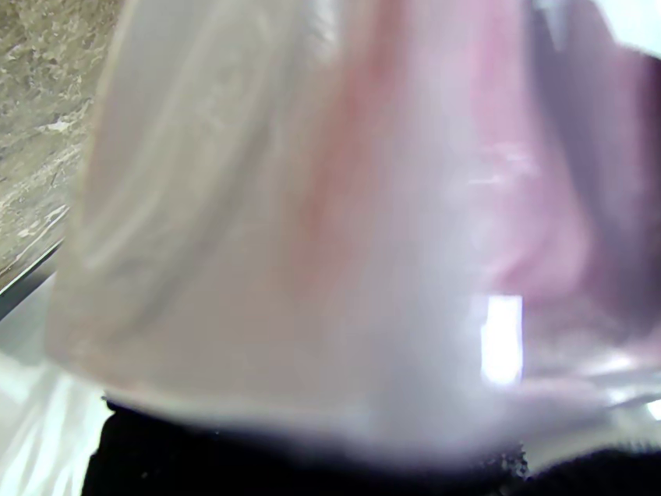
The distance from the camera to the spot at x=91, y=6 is 22.7 cm.
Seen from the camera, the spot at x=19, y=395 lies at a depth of 49.6 cm.
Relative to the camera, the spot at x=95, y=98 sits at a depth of 29.9 cm.
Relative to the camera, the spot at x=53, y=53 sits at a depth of 23.4 cm.
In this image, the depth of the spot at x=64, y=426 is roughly 50.3 cm.
